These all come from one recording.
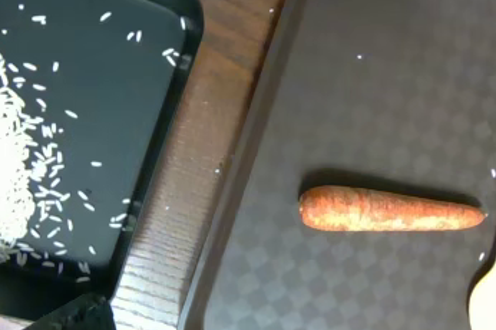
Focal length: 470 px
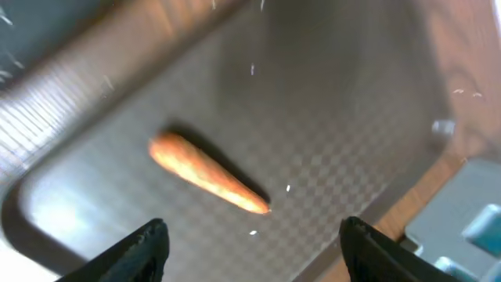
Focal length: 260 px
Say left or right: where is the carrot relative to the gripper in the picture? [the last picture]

Left

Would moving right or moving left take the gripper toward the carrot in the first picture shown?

Right

